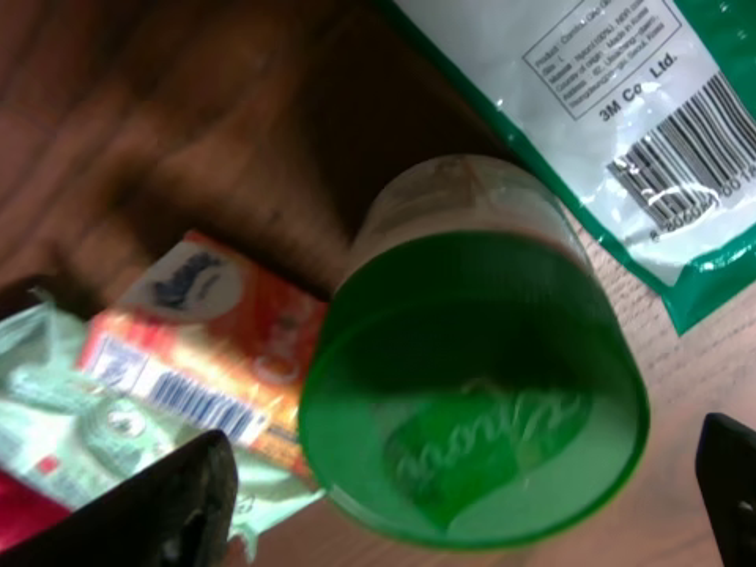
A person stands in front of the camera, facing it. Which of their hands, left or right, is nearer to the green package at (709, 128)?

left

When painting this scene from back to front, would the green package be painted before the green-lidded jar?

yes

If they were matching objects, which would take up more pixels in this wrist-camera shot, the green package or the green-lidded jar?

the green-lidded jar

Which way, right or left in the camera's view, would the green package move if kicked on the side turned toward the green-lidded jar?

right

The small orange box at (202, 344) sits toward which compass direction, east or west, if this photo was taken with the camera level and looking north?

west

If the screen darkens row by row starting at the top, which of the green package or the green-lidded jar goes dark first?

the green package

